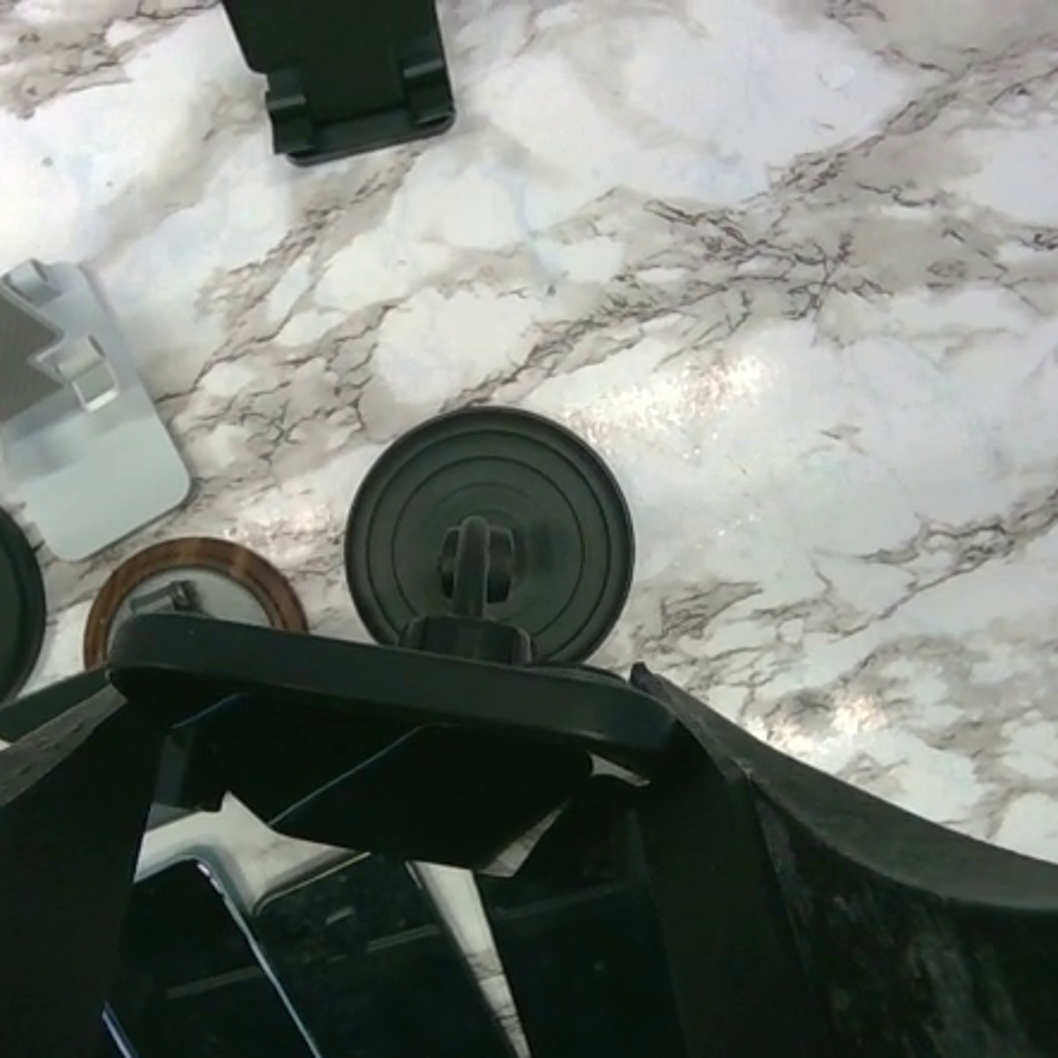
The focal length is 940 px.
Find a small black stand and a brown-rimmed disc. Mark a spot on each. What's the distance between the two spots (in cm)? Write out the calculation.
Small black stand: at (357, 70), depth ≈ 34.0 cm
Brown-rimmed disc: at (235, 583), depth ≈ 37.4 cm
Offset across the image ≈ 19.5 cm
Depth offset = 37.4 - 34.0 = 3.4 cm
Straight-line distance = √(offset across the image² + depth offset²) = √(19.5² + 3.4²) = 19.8 cm
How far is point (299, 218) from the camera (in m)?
0.375
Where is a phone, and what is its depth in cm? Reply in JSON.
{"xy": [366, 961], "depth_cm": 37.7}
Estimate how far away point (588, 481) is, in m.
0.359
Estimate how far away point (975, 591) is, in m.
0.360
